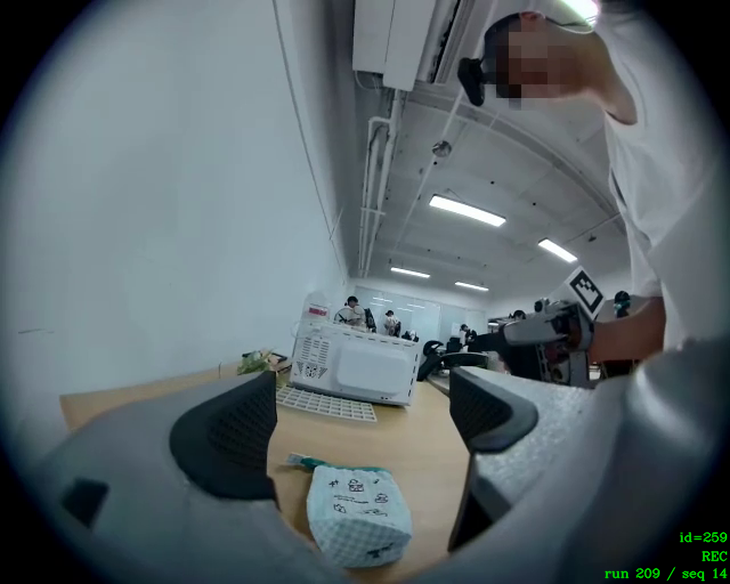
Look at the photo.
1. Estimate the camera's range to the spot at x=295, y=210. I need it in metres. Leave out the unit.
1.18
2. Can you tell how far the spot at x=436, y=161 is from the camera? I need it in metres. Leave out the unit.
2.21
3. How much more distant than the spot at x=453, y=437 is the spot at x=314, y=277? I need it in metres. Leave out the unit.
1.65
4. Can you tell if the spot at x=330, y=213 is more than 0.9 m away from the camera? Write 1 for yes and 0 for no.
1
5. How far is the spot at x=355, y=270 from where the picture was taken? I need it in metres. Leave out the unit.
5.08
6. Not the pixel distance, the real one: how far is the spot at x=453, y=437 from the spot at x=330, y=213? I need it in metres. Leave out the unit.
2.30
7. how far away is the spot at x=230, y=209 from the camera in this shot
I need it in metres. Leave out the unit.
0.58
